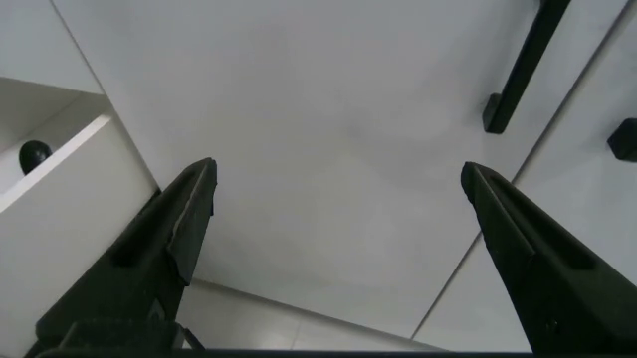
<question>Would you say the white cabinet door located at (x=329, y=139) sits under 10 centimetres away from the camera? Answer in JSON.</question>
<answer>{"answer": false}</answer>
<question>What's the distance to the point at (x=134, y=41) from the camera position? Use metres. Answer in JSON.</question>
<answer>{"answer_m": 0.277}</answer>
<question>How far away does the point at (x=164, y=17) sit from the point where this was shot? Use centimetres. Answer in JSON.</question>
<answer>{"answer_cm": 25.2}</answer>
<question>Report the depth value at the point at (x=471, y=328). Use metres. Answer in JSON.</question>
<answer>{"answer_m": 0.458}</answer>
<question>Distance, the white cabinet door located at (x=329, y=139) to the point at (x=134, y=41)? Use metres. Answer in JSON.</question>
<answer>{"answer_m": 0.188}</answer>
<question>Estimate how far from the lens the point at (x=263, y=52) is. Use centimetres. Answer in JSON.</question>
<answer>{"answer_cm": 24.8}</answer>
